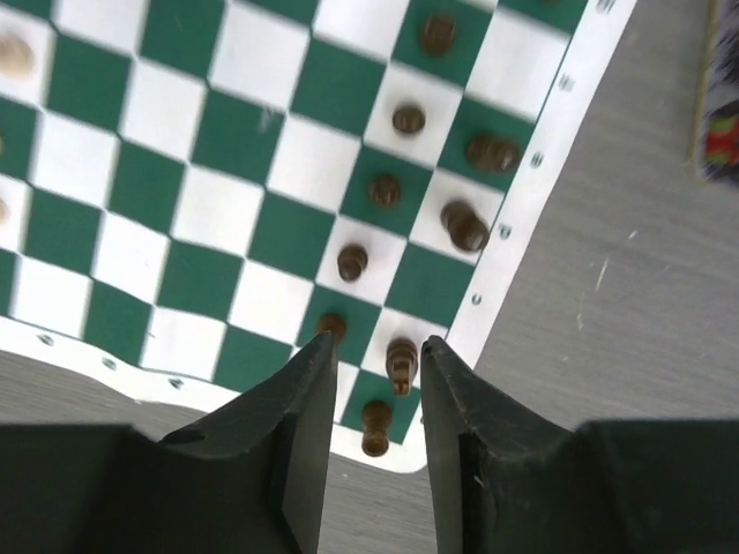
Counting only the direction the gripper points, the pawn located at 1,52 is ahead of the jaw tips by 14 cm.
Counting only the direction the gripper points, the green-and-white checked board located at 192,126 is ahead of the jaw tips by 12 cm.
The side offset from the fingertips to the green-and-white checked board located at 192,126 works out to 9 cm to the left.
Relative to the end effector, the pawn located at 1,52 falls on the left.
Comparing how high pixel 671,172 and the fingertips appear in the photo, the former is higher.
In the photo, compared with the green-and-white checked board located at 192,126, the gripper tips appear lower.
